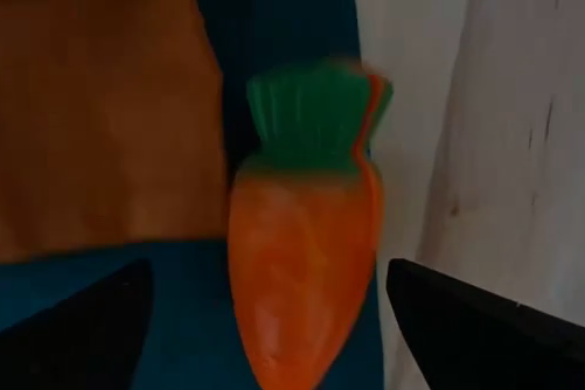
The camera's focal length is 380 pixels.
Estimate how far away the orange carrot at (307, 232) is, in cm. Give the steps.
Physical size ≈ 3.7 cm
Endpoints: (229, 224), (378, 240)
Apparent size = sqrt((378 - 229)^2 + (240 - 224)^2) = 150 px
Depth = focal length * physical size / apparent size = 380 * 3.7 / 150 = 9.4 cm
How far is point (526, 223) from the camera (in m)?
0.123
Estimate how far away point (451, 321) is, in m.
0.079
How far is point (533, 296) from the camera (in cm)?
13.0
